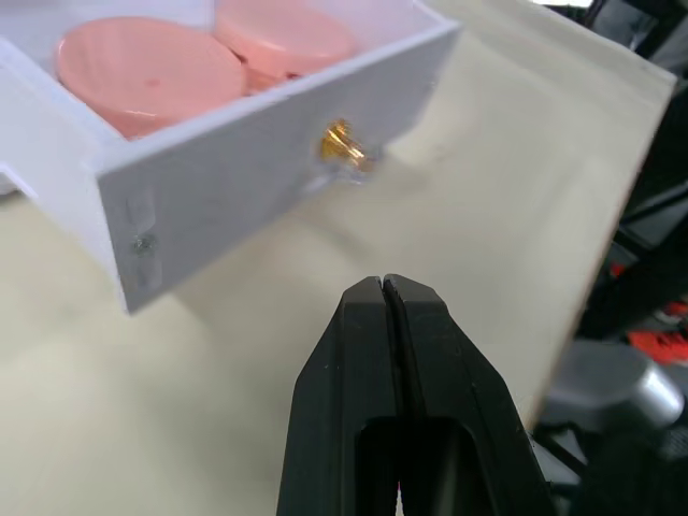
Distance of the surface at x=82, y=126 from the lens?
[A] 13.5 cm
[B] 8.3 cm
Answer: B
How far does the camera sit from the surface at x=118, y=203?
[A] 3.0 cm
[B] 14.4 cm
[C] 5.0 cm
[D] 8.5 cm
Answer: D
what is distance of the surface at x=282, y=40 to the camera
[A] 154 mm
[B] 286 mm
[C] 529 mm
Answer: A
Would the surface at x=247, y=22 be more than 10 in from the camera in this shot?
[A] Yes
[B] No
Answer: B
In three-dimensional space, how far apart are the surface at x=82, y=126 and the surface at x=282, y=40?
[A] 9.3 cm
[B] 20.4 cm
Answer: A
